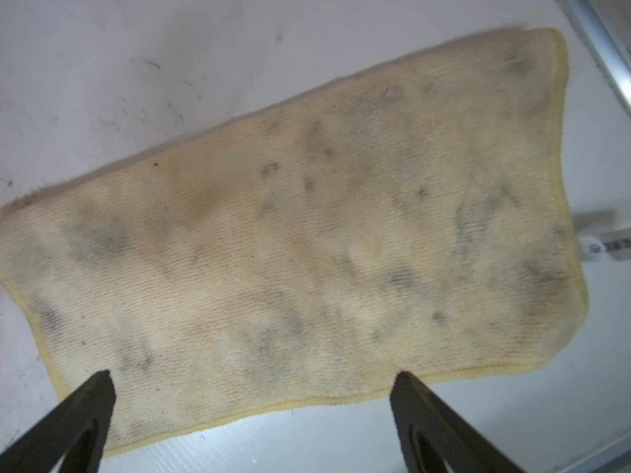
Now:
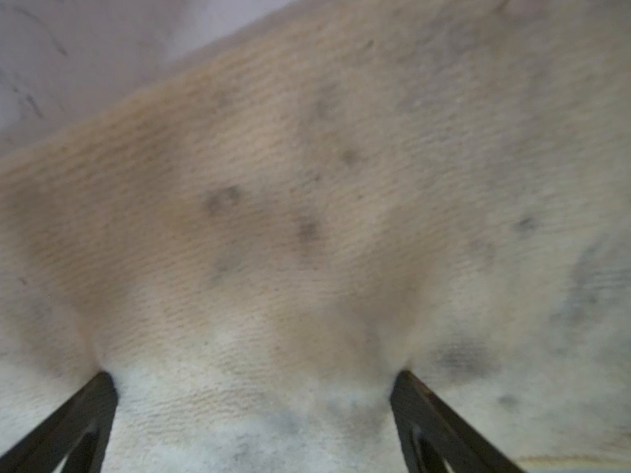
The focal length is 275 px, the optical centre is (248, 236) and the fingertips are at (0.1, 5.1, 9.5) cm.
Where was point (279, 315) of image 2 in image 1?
[293, 240]
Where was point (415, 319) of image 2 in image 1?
[370, 246]
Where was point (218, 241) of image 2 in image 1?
[265, 192]
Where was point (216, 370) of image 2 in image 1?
[256, 276]
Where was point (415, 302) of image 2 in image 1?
[368, 234]
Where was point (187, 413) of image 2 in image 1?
[234, 306]
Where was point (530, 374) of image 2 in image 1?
[448, 294]
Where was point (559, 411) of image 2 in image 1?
[475, 327]
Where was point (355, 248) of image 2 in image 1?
[332, 196]
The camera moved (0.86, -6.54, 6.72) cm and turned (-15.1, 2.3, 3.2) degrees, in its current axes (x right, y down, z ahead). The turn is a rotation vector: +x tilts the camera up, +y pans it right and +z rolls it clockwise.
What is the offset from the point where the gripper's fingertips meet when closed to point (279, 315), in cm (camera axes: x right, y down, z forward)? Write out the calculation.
Match in image 1: (293, 240)
Lens distortion: small
With the camera's turn undone = (293, 240) rotated by (15.1, -2.3, -3.2) degrees = (281, 164)
Parallax in y = 164 - 315 = -151 px
Pixels from centre = 164 - 236 = -72 px
Depth = (focal length · move down - pixels from centre · move ahead) / parallax = (275 · (-6.54) - (-72) · 6.72) / (-151) = (-1798.5 - (-483.84)) / (-151) = -1314.66 / (-151) = 8.7 cm
Right of the camera ≈ 1.0 cm
Down from the camera ≈ 2.3 cm
From the fingertips = (right, down, depth) - fingertips = (1.0, 2.3, 8.7) - (0.1, 5.1, 9.5) = (0.9, -2.8, -0.8) cm
Between the fingers? no
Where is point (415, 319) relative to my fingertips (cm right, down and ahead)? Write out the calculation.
Match in image 1: (370, 246)
Lens distortion: small
With the camera's turn undone = (370, 246) rotated by (15.1, -2.3, -3.2) degrees = (359, 166)
Parallax in y = 166 - 319 = -153 px
Pixels from centre = 166 - 236 = -70 px
Depth = (focal length · move down - pixels from centre · move ahead) / parallax = (275 · (-6.54) - (-70) · 6.72) / (-153) = (-1798.5 - (-470.4)) / (-153) = -1328.1 / (-153) = 8.7 cm
Right of the camera ≈ 5.3 cm
Down from the camera ≈ 2.4 cm
From the fingertips = (right, down, depth) - fingertips = (5.3, 2.4, 8.7) - (0.1, 5.1, 9.5) = (5.2, -2.7, -0.8) cm
Between the fingers? no
